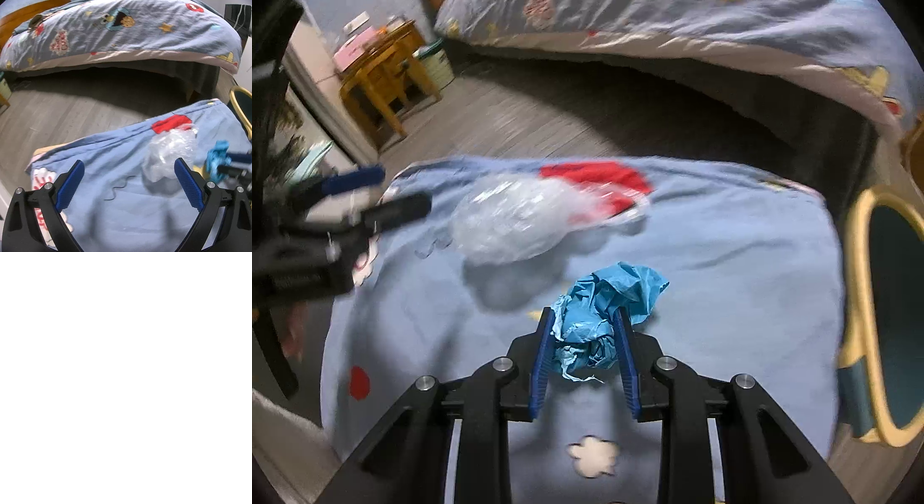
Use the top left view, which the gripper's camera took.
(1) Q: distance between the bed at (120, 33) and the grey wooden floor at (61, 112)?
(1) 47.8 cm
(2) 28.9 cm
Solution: (1) 47.8 cm
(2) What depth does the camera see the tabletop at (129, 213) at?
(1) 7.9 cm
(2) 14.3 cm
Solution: (2) 14.3 cm
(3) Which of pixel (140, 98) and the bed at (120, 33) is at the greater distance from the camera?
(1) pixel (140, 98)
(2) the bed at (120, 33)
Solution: (1) pixel (140, 98)
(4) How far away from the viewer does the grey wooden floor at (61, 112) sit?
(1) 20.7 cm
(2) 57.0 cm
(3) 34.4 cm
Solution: (2) 57.0 cm
